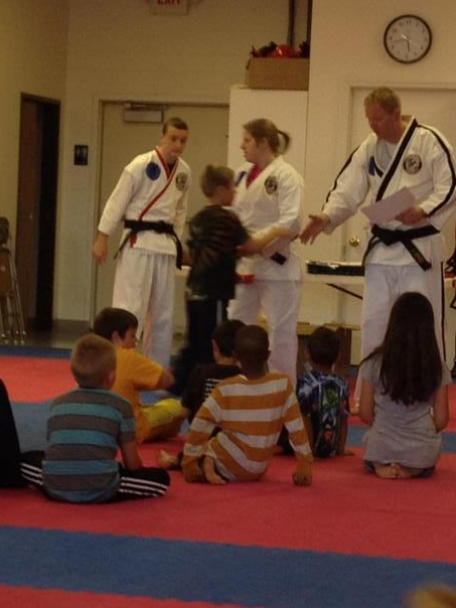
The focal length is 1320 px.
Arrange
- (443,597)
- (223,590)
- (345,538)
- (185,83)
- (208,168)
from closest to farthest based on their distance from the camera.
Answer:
(443,597)
(223,590)
(345,538)
(208,168)
(185,83)

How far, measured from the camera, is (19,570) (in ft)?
12.0

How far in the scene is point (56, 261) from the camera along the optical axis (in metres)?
13.6

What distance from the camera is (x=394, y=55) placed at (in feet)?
34.2

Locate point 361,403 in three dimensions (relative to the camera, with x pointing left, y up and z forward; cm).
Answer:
(-57, -42, 563)

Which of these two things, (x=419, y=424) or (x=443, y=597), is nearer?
(x=443, y=597)

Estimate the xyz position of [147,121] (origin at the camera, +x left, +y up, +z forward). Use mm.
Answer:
(814, 1848, 13306)

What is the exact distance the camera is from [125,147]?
44.1ft

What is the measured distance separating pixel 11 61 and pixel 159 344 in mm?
5344

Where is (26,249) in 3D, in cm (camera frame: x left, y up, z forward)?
(202, 55, 1319)

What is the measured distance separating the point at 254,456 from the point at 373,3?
6.14 meters

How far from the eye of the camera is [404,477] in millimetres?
5533

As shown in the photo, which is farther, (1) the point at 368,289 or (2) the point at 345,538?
(1) the point at 368,289

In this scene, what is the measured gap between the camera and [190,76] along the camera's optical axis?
13030 mm

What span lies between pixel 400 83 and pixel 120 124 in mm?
3894

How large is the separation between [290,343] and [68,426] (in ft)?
9.65

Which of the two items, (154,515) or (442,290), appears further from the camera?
(442,290)

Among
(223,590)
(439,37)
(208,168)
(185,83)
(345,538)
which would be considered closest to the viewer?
(223,590)

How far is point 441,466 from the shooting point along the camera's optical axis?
5.90m

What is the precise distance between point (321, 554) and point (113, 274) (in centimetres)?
978

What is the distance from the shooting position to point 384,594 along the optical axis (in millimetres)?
3549

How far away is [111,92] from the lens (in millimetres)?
13220

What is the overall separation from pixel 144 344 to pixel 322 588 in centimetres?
443
